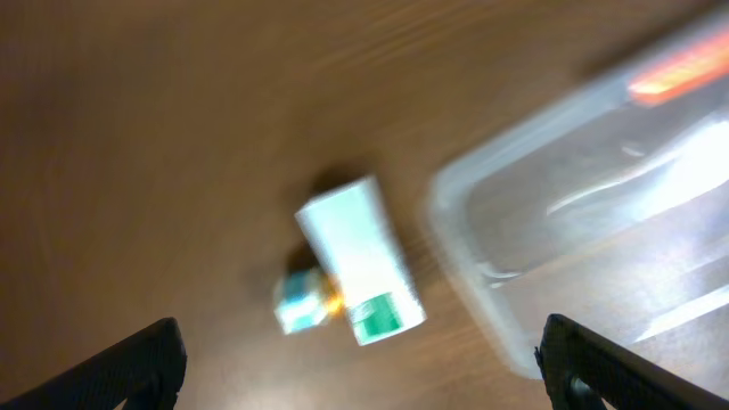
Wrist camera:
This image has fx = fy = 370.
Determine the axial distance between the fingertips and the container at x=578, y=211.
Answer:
191mm
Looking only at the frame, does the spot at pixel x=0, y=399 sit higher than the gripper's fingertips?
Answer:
no
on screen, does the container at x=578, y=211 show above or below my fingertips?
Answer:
above
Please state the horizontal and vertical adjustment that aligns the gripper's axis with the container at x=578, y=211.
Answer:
right 169mm, then down 61mm
